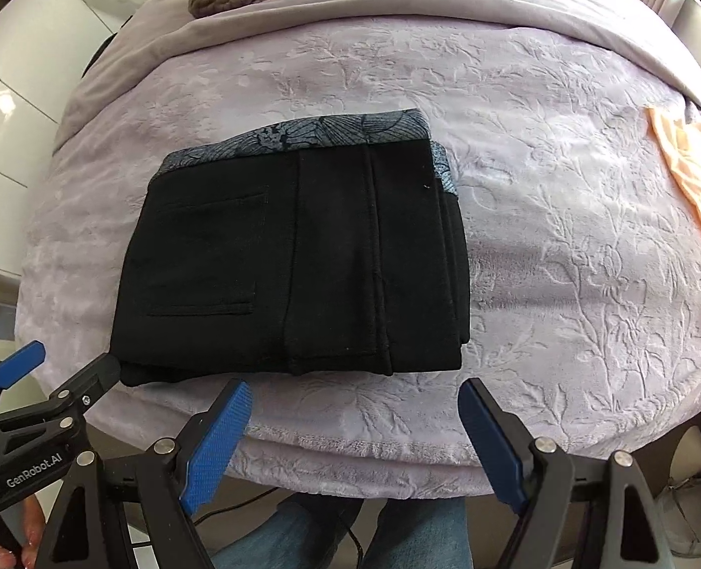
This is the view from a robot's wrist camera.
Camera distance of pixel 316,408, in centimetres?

21.1 cm.

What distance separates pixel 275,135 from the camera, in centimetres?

21.5 cm.

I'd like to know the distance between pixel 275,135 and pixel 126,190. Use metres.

roughly 0.259 m

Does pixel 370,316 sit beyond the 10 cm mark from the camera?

Yes.

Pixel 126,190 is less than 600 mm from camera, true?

Yes.

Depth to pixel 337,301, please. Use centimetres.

18.0 cm or so.

